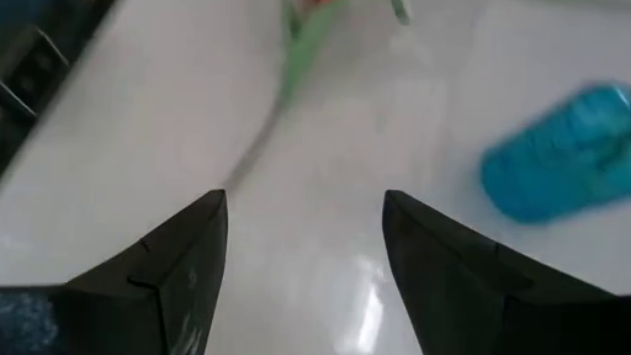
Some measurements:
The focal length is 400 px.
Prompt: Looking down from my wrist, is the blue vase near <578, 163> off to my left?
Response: No

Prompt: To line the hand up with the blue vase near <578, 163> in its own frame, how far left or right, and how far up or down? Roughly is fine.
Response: Right by 15 centimeters, down by 3 centimeters

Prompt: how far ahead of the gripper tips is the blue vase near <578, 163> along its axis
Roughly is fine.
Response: Around 10 centimeters

